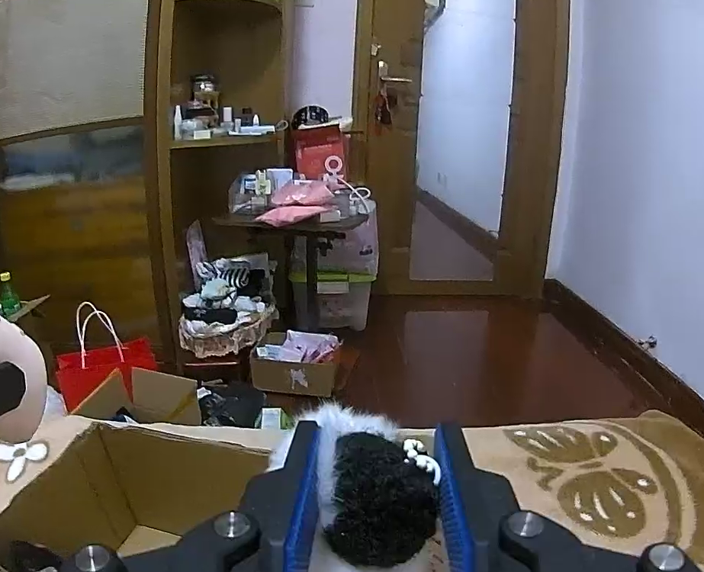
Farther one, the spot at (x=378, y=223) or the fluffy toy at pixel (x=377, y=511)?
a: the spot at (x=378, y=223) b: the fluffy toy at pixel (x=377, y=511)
a
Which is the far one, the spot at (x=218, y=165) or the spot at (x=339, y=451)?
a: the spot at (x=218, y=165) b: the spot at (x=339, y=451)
a
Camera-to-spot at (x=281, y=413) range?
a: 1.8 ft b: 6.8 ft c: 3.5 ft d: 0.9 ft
c
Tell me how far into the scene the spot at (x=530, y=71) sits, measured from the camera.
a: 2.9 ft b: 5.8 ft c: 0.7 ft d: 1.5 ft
b
